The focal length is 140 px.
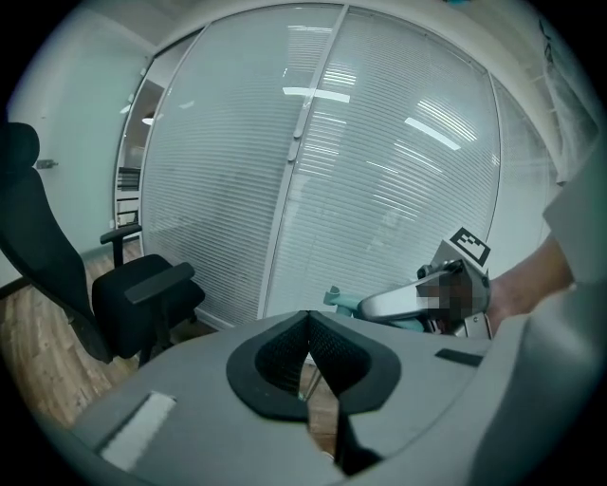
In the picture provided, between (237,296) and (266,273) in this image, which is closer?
(266,273)

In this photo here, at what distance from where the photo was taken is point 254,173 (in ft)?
1.862

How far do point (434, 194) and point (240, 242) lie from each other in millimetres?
930

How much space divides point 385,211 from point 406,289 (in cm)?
50.7

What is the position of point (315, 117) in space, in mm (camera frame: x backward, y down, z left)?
(-477, -513, -45)

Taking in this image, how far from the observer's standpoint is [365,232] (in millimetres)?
576

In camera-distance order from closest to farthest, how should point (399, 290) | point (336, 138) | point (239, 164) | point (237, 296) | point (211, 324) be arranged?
point (399, 290)
point (336, 138)
point (239, 164)
point (237, 296)
point (211, 324)

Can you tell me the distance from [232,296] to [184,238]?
45.0 centimetres

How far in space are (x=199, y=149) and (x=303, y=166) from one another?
55.8 cm

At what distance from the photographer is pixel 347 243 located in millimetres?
599

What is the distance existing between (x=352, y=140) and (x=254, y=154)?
412mm

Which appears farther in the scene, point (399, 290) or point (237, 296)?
point (237, 296)

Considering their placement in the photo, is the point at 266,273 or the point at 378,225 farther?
the point at 266,273

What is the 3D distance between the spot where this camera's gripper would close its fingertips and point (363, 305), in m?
0.065

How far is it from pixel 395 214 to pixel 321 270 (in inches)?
16.07

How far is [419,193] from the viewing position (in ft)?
1.637

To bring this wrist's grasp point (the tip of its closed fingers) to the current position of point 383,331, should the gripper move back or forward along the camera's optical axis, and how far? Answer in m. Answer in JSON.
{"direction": "back", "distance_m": 0.042}

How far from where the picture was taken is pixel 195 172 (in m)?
0.594

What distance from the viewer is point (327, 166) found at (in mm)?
529

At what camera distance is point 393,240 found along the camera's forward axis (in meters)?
0.568

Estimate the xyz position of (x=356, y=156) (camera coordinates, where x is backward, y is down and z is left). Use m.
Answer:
(-0.502, -0.343, -0.206)

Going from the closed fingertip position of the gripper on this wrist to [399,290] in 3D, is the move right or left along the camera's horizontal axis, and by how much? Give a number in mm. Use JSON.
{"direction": "right", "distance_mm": 92}

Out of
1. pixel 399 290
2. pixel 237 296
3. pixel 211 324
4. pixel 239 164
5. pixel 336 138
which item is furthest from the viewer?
pixel 211 324

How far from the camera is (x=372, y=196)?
21.08 inches

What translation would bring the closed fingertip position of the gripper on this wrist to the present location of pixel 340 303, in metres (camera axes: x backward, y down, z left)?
(-0.066, 0.027, -0.040)

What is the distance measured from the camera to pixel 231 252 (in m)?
0.681

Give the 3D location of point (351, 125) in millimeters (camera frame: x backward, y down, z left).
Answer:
(-470, -472, -190)
